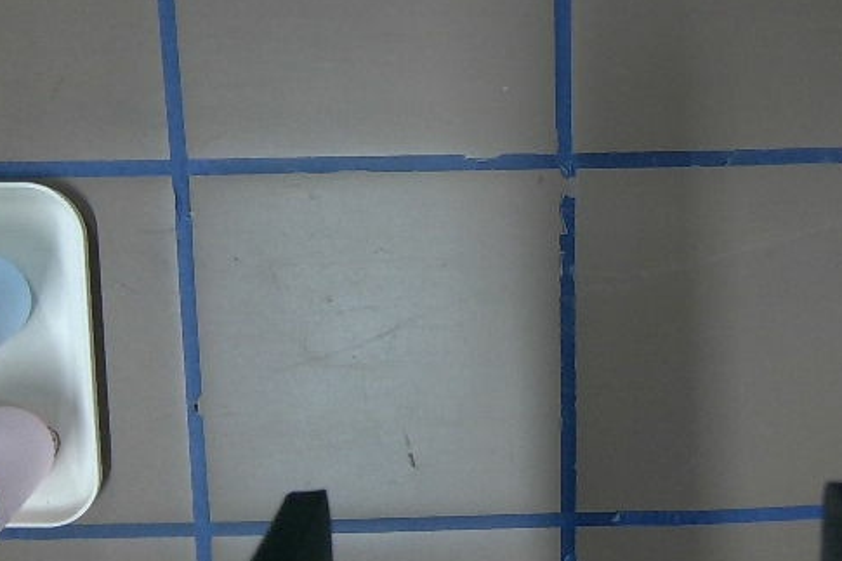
How far is the IKEA cup at (2, 447) in front of your fingers, counting only the gripper's forward direction? Around 29.2 cm
Is the IKEA cup at (2, 447) on the left or right of the gripper as seen in the photo? Left
